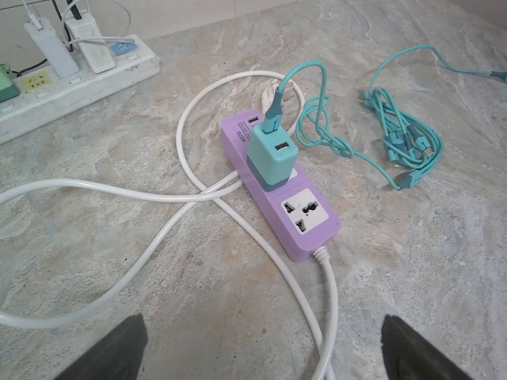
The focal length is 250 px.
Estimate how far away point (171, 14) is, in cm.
47.9
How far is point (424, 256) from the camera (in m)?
0.241
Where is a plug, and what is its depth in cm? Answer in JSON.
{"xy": [272, 153], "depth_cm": 19.8}
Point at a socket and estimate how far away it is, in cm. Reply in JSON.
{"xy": [304, 230], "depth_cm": 22.0}
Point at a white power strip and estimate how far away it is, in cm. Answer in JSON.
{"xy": [64, 95], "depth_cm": 33.4}
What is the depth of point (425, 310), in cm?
21.6
